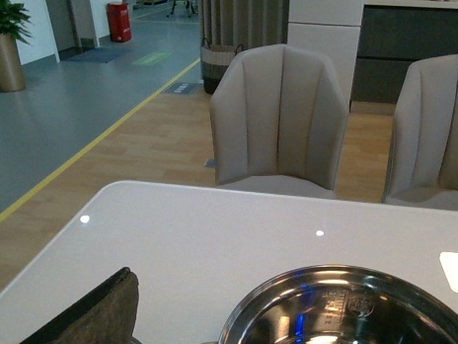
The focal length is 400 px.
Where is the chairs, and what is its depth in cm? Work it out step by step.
Location: (279, 118)
Endpoints: (210, 113), (345, 125)
Span in the image = √((345 - 210)² + (125 - 113)²) = 136 px
Real span ≈ 46.5 cm
Distance from the camera = focal length × real span / span in the image = 400 × 46.5 / 136 = 136.8 cm
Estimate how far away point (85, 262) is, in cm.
64.4
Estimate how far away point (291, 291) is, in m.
0.403
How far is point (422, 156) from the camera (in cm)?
139.2
